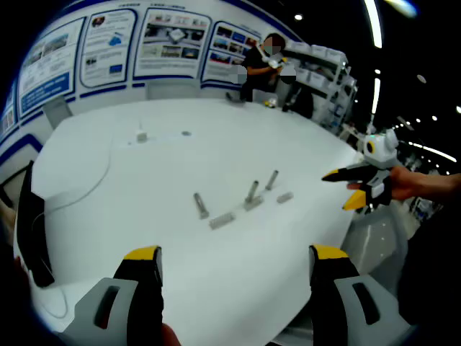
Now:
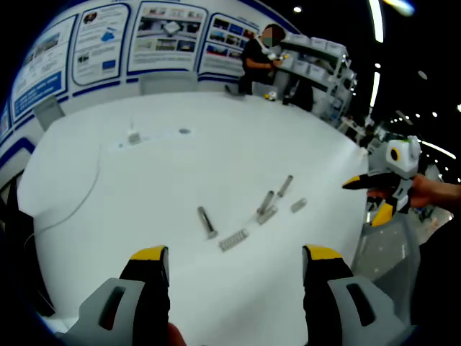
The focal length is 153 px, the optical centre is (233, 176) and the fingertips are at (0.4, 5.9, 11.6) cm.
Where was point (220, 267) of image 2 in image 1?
[209, 244]
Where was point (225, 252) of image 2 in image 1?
[214, 230]
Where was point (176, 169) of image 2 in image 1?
[177, 164]
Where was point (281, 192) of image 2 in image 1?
[269, 186]
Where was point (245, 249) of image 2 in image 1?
[232, 230]
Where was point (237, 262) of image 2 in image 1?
[224, 238]
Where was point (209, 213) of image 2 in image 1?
[203, 198]
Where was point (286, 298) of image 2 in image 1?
[271, 278]
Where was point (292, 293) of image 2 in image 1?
[277, 273]
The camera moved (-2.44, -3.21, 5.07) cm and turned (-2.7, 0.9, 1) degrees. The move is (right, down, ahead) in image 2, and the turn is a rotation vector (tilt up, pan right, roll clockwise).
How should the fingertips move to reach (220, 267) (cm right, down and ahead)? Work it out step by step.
Same point in image 1: (209, 244)
Lens distortion: too large to triangulate
Depth: about 19.7 cm
Right of the camera: about -1.9 cm
Down from the camera: about 13.4 cm
Offset = (right, down, depth) - fingertips = (-1.9, 13.4, 19.7) - (0.4, 5.9, 11.6) = (-2.3, 7.5, 8.1) cm
Would the fingertips close on that exact spot? no
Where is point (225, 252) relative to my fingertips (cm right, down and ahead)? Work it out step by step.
Same point in image 1: (214, 230)
Lens distortion: too large to triangulate
Depth: about 21.8 cm
Right of the camera: about -1.3 cm
Down from the camera: about 11.9 cm
Offset = (right, down, depth) - fingertips = (-1.3, 11.9, 21.8) - (0.4, 5.9, 11.6) = (-1.7, 6.0, 10.2) cm
Would the fingertips close on that exact spot? no
